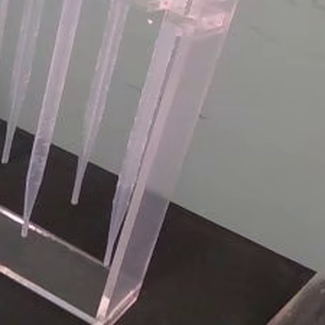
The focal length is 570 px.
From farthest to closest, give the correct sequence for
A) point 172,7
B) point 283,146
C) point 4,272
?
1. point 283,146
2. point 4,272
3. point 172,7

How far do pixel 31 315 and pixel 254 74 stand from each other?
0.431 m

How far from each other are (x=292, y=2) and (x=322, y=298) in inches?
16.74

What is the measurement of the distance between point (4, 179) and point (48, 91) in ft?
0.516

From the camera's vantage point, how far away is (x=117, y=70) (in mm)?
733

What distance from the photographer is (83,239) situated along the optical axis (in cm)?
38.9

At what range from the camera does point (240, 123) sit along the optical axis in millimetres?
688

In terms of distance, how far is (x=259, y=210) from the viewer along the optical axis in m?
0.713

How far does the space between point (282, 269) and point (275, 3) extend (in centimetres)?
33.6

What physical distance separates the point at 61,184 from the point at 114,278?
161 mm

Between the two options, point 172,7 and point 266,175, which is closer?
point 172,7

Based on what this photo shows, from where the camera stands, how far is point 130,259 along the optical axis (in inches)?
11.88

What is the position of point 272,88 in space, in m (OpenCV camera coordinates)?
(0.129, -0.086, 0.658)

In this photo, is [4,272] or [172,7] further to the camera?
[4,272]

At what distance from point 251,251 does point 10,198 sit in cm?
17.8

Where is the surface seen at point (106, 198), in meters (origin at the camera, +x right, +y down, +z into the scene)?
(-0.042, 0.027, 0.440)

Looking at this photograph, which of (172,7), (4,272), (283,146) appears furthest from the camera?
(283,146)

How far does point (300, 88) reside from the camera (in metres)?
0.643

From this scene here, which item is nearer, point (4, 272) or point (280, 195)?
point (4, 272)

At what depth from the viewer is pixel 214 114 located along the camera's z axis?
699mm

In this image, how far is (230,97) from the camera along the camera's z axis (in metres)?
0.684

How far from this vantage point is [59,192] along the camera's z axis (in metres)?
0.430

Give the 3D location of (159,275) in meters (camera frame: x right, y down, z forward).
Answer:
(-0.001, 0.074, 0.375)
